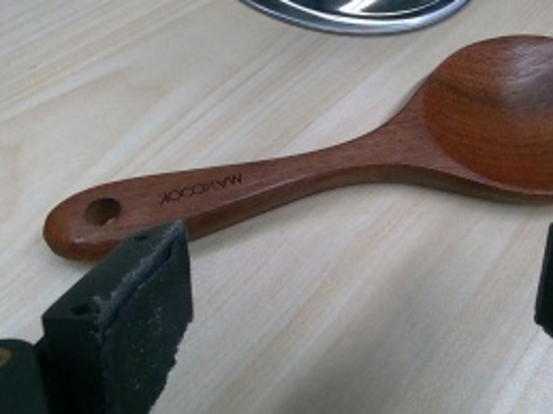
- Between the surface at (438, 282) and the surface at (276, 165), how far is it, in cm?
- About 6.5 centimetres.
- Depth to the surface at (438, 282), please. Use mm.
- Its depth is about 147 millimetres.
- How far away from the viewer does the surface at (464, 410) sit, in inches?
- Approximately 5.0 inches.
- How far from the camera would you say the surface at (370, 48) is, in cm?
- It's roughly 19.8 centimetres from the lens.
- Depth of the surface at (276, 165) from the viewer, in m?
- The depth is 0.152 metres.
